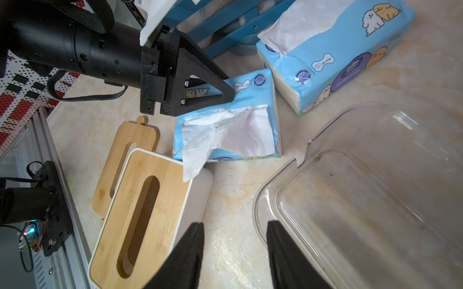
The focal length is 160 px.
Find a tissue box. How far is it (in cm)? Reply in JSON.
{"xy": [312, 71], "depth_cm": 17.8}
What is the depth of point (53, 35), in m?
0.138
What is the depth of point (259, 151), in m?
0.177
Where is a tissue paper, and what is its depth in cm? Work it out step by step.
Position in the image: (237, 130)
Opposite edges: (181, 151), (271, 127)
Size in the image = sqrt((271 - 181)^2 + (151 - 127)^2) = 93 px
Actual size: about 10.6 cm
Depth = focal length * actual size / size in the image = 160 * 10.6 / 93 = 18.2 cm
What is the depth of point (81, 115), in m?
0.413
